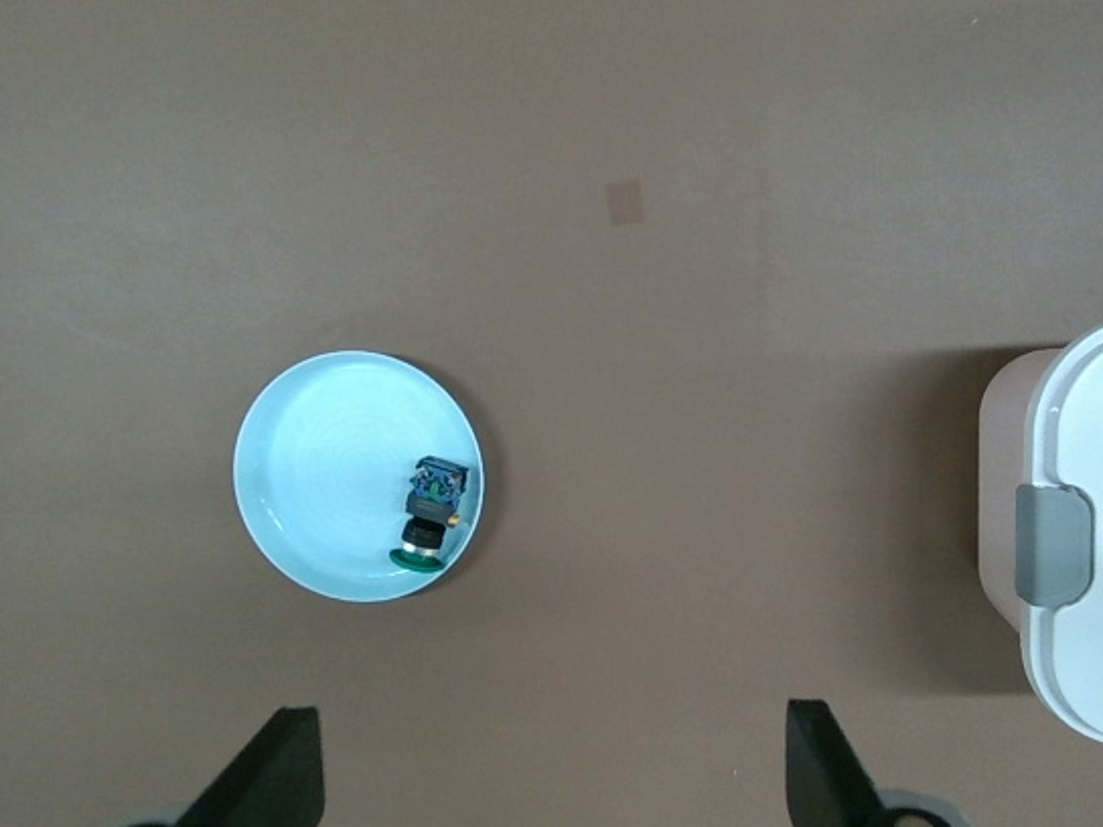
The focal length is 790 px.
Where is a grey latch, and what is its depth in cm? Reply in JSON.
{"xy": [1055, 513], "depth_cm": 41.1}
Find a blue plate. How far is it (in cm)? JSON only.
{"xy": [333, 436], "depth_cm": 58.1}
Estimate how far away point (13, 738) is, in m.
0.624
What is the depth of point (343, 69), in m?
0.553
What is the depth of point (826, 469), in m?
0.565
